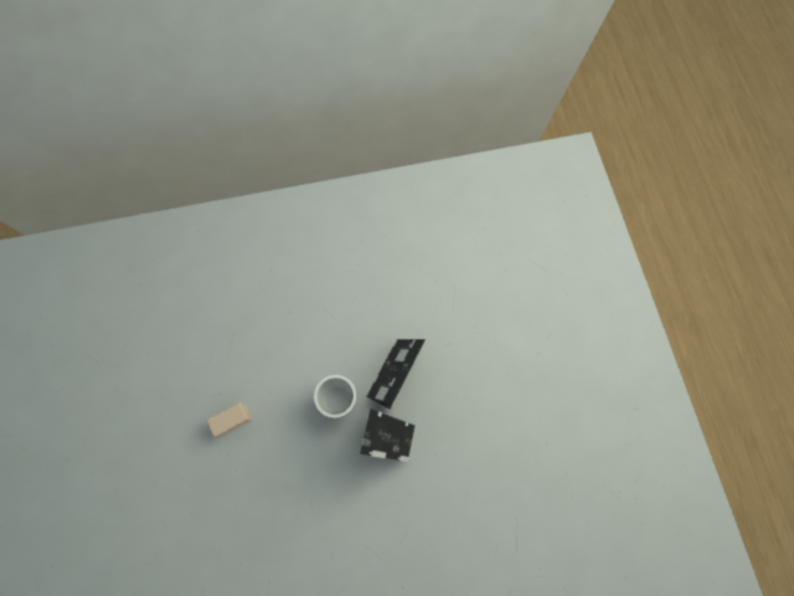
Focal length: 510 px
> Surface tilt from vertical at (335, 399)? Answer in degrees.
Around 90 degrees.
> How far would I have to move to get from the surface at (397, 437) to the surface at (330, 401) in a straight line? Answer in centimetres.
Around 11.1 cm.
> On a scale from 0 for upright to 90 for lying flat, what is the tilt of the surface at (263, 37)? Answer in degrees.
Around 0 degrees.
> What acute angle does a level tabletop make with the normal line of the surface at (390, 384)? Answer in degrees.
Around 23 degrees.
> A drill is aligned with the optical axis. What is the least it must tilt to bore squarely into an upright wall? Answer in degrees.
Around 74 degrees.
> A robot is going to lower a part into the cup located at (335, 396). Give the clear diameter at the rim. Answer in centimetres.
Around 4.6 cm.
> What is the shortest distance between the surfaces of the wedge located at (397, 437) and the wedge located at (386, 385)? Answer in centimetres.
Around 1.3 cm.
